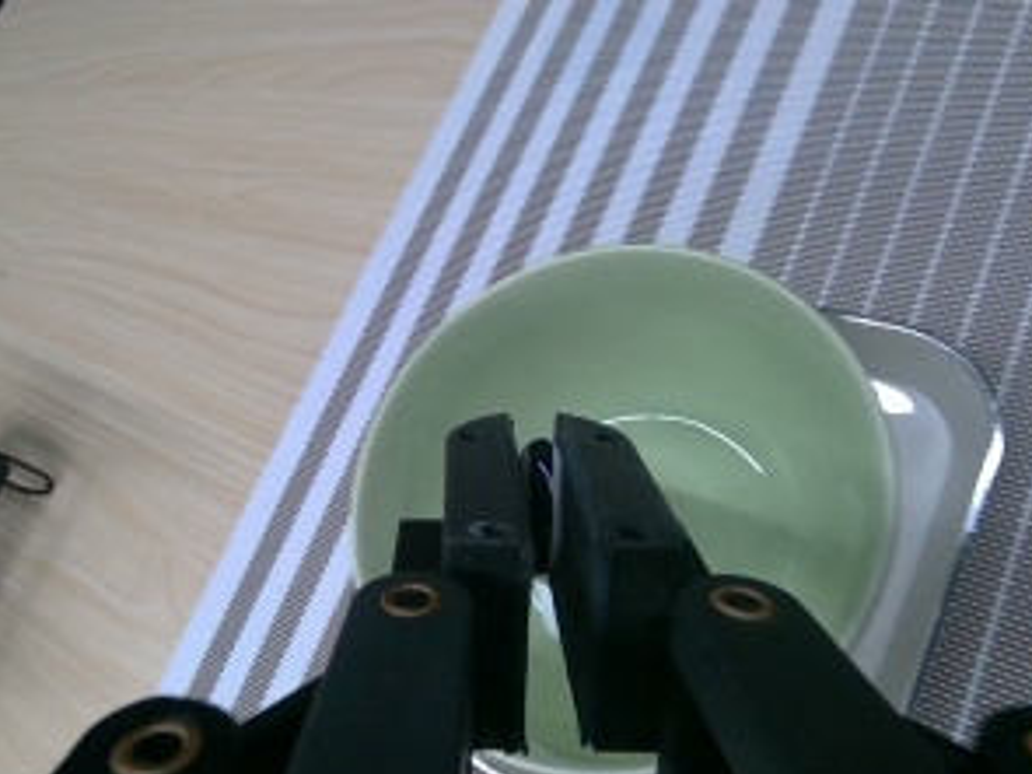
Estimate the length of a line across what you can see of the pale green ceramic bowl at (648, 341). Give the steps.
Actual size ≈ 11.8 cm
Opposite edges: (386, 395), (891, 466)
Size in pixels = sqrt((891 - 386)^2 + (466 - 395)^2) = 510 px
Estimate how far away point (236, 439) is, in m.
0.319
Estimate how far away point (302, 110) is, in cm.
38.2
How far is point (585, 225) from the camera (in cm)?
28.0
